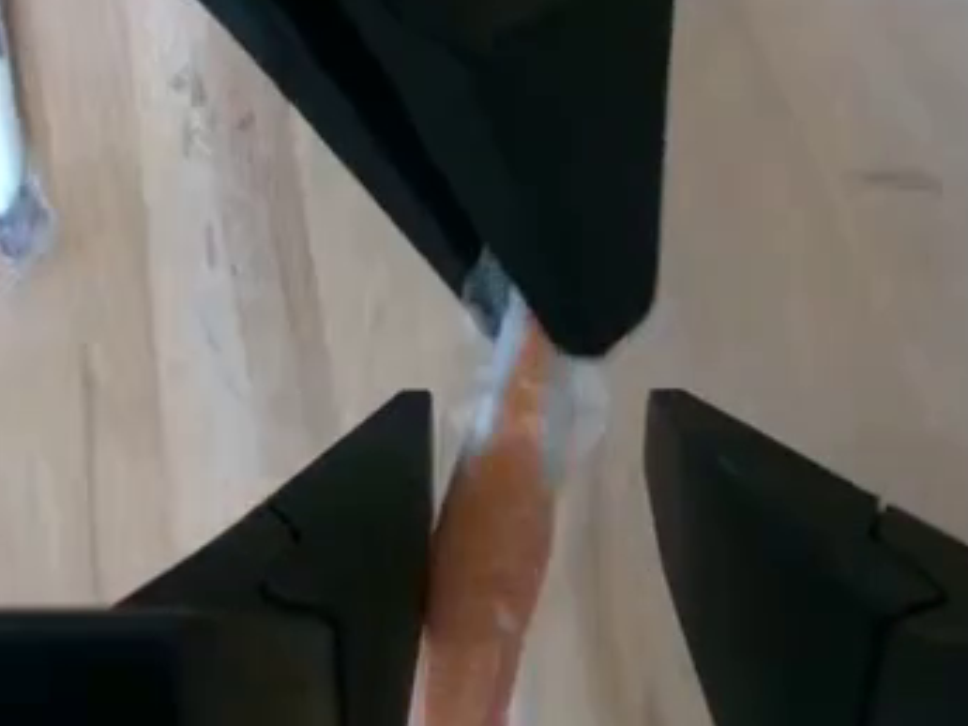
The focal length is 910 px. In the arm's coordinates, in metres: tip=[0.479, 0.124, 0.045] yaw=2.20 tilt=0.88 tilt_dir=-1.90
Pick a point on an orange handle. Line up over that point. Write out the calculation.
Orange handle: at (491, 533)
Spot straight below the gripper: (539, 421)
Error right in the picture: about 0.001 m
Error up in the picture: about -0.013 m
Picture right, in the arm's axes = (cos(yaw), sin(yaw)) = (cos(2.20), sin(2.20)) = (-0.589, 0.808)
Picture up, in the arm's axes = (-sin(yaw), cos(yaw)) = (-0.808, -0.589)
Move = error right * picture right + error up * picture up = 0.001 * (-0.589, 0.808) + (-0.013) * (-0.808, -0.589) = (0.010, 0.008) m
New position = tip + move = (0.479, 0.124) + (0.010, 0.008) = (0.489, 0.132) m
Distance to move = sqrt(0.010^2 + 0.008^2) = 0.013 m
Lined up to begin with (within 0.02 m)? 0.013 < 0.02, so yes
